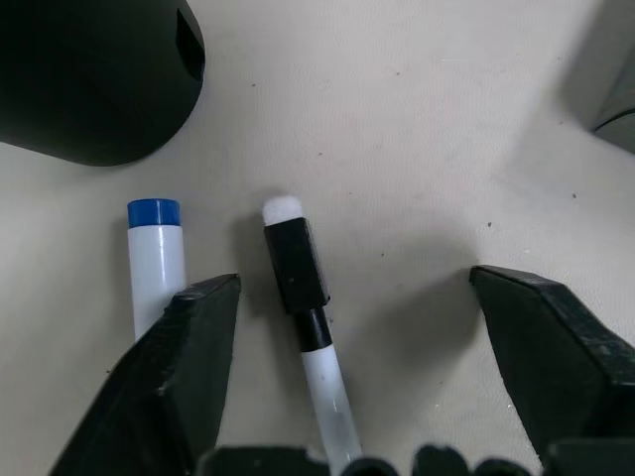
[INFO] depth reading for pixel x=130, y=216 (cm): 10.6
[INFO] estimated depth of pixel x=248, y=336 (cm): 10.9
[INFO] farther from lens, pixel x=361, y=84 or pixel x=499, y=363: pixel x=361, y=84
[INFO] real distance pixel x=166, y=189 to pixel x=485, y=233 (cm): 9.2
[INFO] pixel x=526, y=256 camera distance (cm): 10.5
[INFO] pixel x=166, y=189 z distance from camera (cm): 11.6
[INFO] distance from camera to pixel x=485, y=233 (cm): 10.6
